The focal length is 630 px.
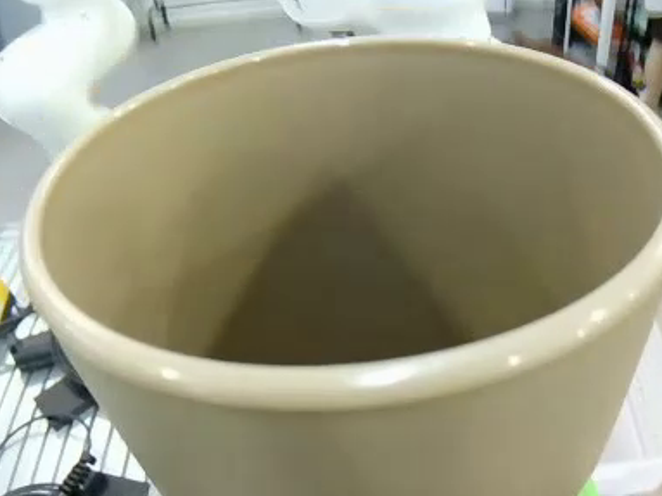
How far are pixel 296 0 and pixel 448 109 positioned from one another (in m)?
0.36

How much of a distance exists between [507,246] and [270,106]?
5.6 cm

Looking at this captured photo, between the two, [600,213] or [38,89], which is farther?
[38,89]

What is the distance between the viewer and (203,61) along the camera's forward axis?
334.2cm

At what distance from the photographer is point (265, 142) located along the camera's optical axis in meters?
0.13

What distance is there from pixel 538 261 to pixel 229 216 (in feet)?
0.21

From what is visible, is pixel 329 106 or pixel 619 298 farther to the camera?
pixel 329 106

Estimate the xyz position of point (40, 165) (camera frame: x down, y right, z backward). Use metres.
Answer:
(-0.373, -1.325, -2.636)

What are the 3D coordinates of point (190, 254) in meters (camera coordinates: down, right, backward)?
(0.001, -0.028, -0.125)

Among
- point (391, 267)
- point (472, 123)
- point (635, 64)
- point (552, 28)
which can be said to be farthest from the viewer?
point (552, 28)

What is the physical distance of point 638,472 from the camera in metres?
0.39

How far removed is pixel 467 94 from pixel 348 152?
28mm

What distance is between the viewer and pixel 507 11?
3.77 meters

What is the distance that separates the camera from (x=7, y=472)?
652 mm

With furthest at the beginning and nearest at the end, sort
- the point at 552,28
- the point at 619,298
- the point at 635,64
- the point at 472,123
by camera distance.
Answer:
1. the point at 552,28
2. the point at 635,64
3. the point at 472,123
4. the point at 619,298

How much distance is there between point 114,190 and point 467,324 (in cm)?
8.3

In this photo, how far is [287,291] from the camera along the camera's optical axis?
0.14 m

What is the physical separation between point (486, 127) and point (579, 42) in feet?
11.89

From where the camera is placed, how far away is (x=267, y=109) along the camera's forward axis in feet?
0.40

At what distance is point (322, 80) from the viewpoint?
0.12m

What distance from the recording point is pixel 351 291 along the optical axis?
147mm

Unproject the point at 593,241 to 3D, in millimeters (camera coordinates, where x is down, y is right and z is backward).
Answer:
(-1, 45, -102)

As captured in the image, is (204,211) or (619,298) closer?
(619,298)
